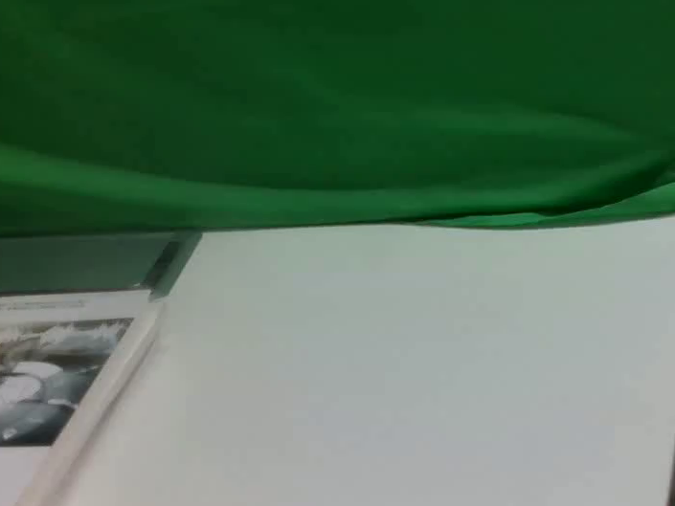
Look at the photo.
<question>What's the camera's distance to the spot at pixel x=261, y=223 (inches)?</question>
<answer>About 25.0 in.</answer>
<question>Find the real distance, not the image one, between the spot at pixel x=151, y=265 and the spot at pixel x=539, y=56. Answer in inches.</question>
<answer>About 11.3 in.</answer>
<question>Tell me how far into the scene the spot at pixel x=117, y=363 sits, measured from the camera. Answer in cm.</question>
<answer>About 46.3 cm.</answer>
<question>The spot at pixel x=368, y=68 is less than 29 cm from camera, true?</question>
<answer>Nope.</answer>
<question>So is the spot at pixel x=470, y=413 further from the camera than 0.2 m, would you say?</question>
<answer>Yep.</answer>
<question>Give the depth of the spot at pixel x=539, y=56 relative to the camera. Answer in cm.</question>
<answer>About 56.1 cm.</answer>
